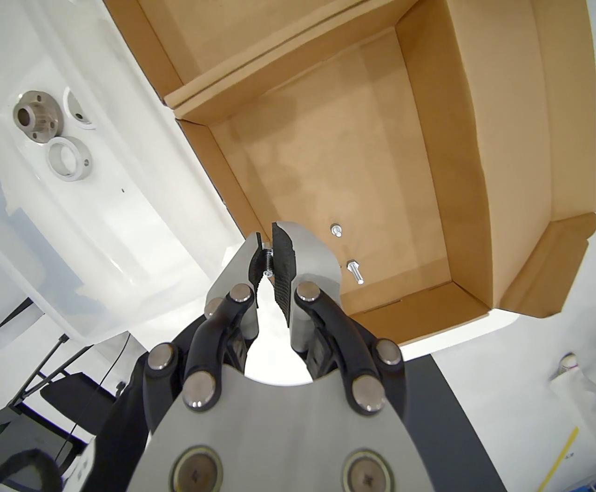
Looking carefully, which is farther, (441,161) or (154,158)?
(154,158)

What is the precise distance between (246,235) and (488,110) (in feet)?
0.766

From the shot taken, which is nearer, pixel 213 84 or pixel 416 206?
pixel 213 84

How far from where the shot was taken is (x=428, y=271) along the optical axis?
29.3cm

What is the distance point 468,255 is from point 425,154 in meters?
0.124

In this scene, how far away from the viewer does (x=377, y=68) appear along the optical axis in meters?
0.208

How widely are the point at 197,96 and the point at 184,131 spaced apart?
2.8cm

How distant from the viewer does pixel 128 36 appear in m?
0.158

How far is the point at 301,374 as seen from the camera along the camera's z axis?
39.1cm

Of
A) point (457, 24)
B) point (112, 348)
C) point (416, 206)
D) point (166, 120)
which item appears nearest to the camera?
point (457, 24)

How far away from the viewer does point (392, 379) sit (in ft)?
0.210

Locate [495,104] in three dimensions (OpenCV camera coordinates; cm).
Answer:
(17.7, -11.3, 17.4)

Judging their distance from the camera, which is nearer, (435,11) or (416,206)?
(435,11)

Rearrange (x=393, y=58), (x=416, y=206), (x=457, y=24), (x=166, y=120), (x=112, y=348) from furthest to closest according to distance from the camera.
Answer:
(x=112, y=348) > (x=416, y=206) > (x=166, y=120) > (x=393, y=58) > (x=457, y=24)

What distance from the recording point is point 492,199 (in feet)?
0.631

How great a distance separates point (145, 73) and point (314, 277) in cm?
19.3

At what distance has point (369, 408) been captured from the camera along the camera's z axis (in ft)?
0.174

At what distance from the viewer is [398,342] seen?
26.2 cm

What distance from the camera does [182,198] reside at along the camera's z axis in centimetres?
26.4

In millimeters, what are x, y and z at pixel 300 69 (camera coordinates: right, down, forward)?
(12, -156, 202)

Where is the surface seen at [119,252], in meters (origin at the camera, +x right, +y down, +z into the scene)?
(-0.225, 0.019, 0.299)

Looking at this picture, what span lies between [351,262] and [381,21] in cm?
24.1

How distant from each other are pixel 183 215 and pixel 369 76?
0.253 meters
